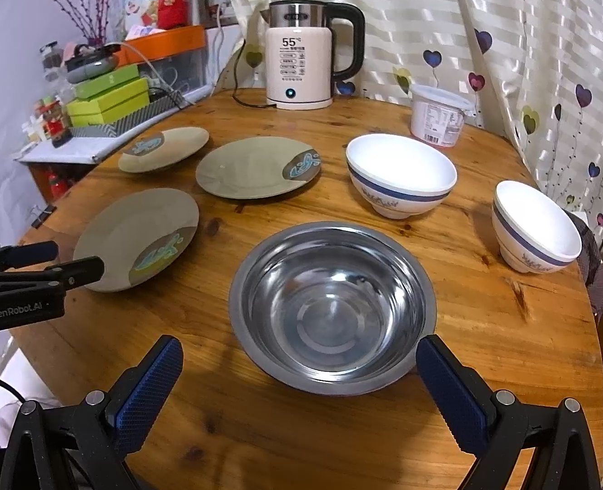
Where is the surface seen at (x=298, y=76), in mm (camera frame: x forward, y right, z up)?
(474, -4, 329)

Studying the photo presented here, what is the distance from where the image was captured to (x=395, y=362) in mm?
140

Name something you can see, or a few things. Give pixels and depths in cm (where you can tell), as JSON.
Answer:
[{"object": "smaller", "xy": [534, 227]}, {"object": "larger", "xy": [400, 175], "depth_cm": 27.8}]

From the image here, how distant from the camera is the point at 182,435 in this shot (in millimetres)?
134

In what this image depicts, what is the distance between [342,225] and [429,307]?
3.48 inches

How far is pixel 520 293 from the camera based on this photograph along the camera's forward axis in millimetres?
207

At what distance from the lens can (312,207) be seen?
0.951 feet

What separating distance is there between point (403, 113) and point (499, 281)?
455 millimetres

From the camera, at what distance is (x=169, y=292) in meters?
0.21

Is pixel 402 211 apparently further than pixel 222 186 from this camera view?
No

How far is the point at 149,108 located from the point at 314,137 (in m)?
0.44

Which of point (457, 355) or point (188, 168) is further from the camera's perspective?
point (188, 168)

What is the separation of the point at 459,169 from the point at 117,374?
48.0cm

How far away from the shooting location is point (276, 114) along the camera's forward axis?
499 millimetres

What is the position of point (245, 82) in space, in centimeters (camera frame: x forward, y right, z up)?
(71.7, -16.2, 48.3)

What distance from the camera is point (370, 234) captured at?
0.671ft

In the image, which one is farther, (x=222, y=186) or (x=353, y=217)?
(x=222, y=186)

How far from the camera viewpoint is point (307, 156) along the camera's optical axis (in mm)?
337
